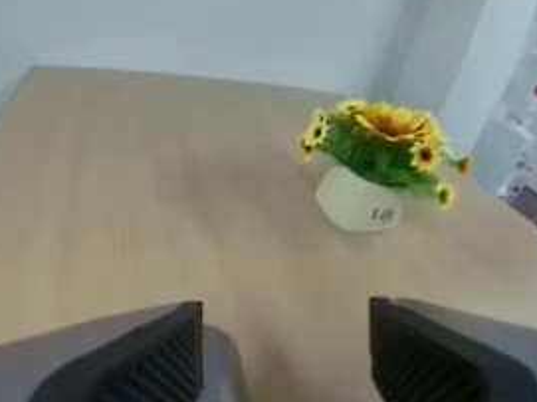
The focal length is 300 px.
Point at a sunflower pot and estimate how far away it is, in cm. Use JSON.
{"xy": [357, 204], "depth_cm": 37.2}
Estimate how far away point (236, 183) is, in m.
0.421
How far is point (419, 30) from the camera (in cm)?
113.5
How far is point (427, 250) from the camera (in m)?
0.402
